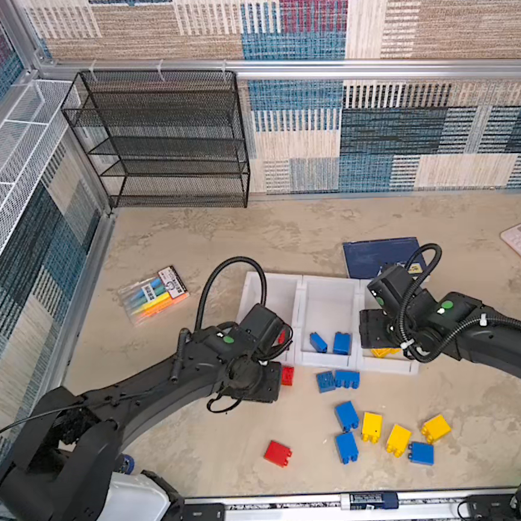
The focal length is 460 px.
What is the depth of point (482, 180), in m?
1.241
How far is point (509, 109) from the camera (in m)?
1.076
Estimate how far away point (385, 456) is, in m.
0.815
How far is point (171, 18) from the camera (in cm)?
88.5
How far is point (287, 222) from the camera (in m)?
1.173
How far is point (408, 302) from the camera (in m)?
0.657
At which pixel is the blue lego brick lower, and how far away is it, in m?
(348, 451), 0.806 m
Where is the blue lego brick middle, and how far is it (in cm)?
(346, 412), 85.6 cm
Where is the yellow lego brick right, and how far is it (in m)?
(436, 429), 0.828 m
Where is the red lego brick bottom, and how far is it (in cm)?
(279, 453), 81.8 cm
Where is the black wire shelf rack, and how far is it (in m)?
(149, 137), 1.112 m
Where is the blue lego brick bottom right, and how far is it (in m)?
(424, 453), 0.817 m
